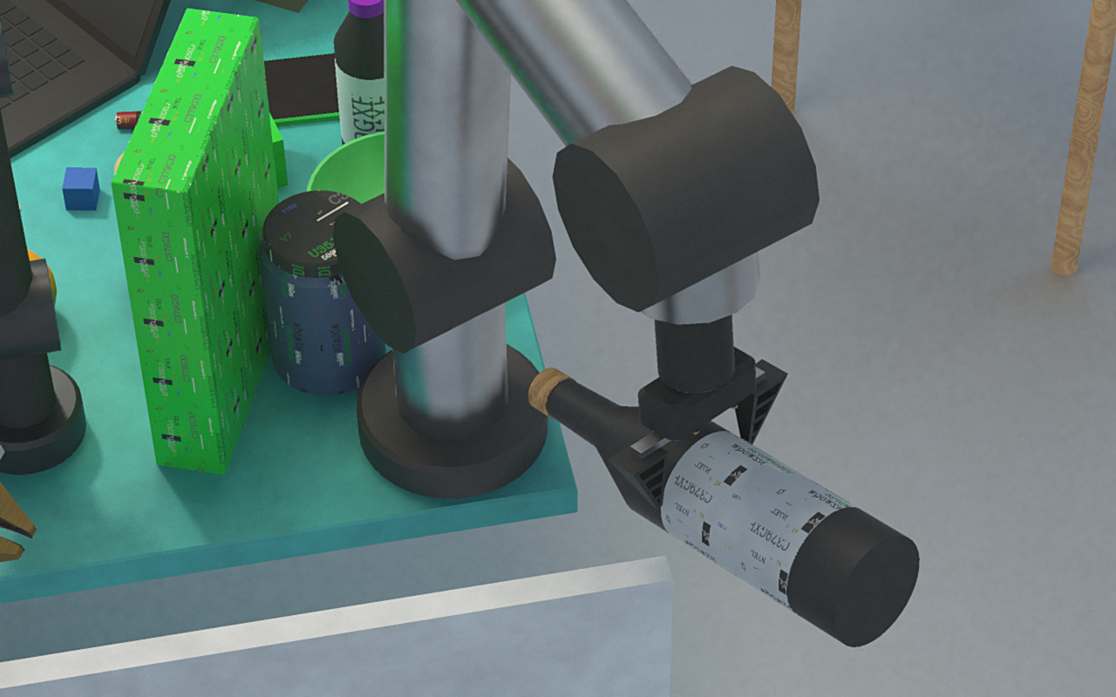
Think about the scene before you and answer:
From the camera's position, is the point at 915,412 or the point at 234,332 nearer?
the point at 234,332

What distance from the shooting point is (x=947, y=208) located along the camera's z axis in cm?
334.5

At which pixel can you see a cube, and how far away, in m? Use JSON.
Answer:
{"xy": [81, 188], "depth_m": 2.442}

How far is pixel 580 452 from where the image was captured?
3111 millimetres

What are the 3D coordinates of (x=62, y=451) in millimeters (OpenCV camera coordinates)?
(-367, 76, 2267)

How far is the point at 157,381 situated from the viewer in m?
2.21

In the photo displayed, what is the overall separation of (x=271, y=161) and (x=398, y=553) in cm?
82.9

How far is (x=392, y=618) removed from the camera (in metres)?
1.92

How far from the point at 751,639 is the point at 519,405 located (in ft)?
2.47

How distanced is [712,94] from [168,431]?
62.1cm

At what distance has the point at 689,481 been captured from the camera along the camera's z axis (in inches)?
75.48

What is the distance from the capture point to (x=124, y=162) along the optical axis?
2075 millimetres

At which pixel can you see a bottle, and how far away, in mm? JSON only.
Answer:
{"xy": [755, 517], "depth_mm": 1883}

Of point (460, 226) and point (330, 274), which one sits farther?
point (330, 274)

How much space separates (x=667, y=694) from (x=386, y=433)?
1.128 feet

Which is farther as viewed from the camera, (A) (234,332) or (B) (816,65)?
(B) (816,65)

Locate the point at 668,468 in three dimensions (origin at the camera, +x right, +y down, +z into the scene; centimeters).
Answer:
(6.9, 7.5, 192.9)

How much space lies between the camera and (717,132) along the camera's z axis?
1776 millimetres

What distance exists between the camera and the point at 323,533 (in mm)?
2239
